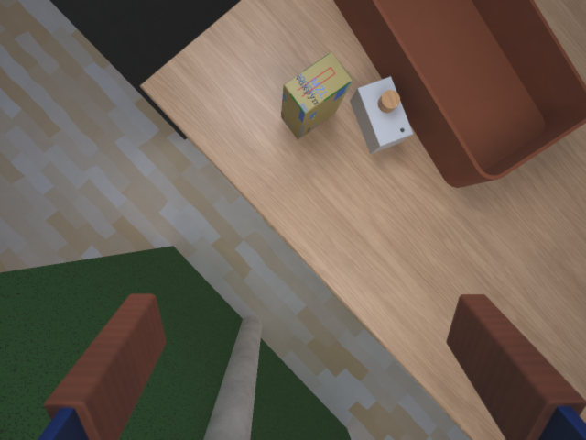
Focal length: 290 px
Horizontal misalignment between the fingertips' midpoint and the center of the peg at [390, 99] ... 20.0 cm
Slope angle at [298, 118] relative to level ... 90 degrees
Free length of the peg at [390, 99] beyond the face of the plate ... 1.1 cm
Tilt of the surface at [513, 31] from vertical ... 0 degrees
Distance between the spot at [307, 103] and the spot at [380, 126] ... 9.5 cm
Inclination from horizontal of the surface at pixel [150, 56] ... 90 degrees
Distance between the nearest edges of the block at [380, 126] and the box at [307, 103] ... 2.2 cm
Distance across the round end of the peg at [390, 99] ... 2.0 cm
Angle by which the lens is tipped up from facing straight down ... 5 degrees
